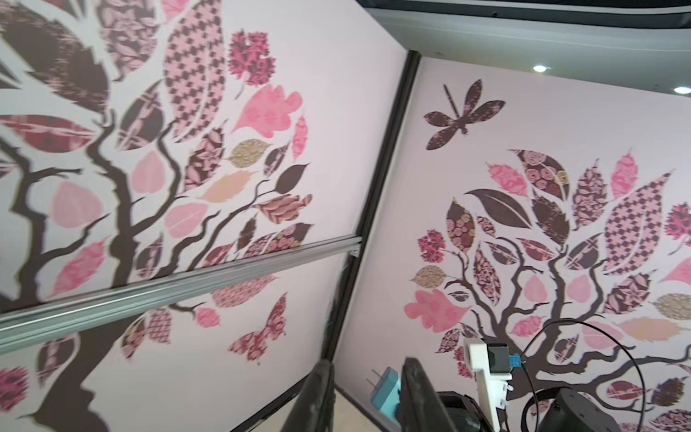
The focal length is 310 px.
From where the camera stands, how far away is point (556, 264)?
0.655 m

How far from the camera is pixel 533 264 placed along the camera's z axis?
26.81 inches

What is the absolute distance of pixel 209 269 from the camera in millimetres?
560

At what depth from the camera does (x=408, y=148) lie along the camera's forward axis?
0.850 metres

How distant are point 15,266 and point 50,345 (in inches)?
4.97

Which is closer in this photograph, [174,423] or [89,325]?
[89,325]

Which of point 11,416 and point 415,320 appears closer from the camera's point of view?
point 11,416

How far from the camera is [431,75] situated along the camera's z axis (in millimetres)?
799

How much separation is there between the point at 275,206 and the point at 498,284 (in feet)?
1.800

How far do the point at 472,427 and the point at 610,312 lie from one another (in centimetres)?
48.6

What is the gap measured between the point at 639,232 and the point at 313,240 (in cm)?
69.6

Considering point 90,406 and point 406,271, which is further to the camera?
point 406,271

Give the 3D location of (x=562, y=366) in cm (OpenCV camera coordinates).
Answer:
(47.9, 30.9, 66.1)

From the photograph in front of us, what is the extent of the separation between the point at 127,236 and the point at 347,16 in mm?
521

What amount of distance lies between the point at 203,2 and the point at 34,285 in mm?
387

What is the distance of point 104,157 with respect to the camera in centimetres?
39.6

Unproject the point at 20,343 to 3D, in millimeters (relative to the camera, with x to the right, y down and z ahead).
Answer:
(-356, 130, 370)

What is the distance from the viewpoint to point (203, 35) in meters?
0.421

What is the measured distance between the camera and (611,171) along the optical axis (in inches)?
23.09

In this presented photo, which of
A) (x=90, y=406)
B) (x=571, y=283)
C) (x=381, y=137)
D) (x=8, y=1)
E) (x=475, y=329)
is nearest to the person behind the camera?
(x=8, y=1)

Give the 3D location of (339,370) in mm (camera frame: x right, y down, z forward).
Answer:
(-14, 471, 1039)

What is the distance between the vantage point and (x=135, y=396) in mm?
576

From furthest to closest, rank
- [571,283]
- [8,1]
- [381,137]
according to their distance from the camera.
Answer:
[381,137] > [571,283] > [8,1]
